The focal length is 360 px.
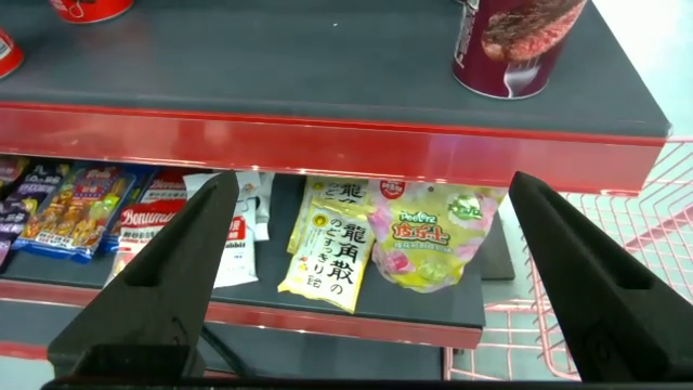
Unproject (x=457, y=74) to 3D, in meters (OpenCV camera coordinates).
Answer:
(0.078, -0.084, 0.246)

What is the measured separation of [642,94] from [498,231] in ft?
3.17

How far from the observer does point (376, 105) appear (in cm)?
23.7

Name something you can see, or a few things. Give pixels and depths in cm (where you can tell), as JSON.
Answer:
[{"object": "shelf lip", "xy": [324, 141], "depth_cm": 24.2}, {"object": "maroon can", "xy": [514, 43], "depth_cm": 20.8}, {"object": "pink wire cart", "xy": [544, 308]}]

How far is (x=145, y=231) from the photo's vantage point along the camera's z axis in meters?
0.64

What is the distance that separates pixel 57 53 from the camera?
0.30 m

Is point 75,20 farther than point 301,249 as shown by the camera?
No

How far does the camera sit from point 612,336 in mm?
75

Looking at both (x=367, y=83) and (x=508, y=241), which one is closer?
(x=367, y=83)

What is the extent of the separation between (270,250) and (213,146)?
420 mm

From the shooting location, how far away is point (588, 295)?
0.267 feet

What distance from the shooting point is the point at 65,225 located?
0.67m

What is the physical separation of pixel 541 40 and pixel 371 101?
104 mm

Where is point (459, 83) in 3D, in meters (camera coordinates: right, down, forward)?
(0.081, -0.078, 0.248)

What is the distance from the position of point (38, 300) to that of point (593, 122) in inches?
34.47

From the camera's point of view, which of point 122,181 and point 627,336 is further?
point 122,181

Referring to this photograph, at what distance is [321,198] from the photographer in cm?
68.4

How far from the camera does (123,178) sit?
72.9 cm
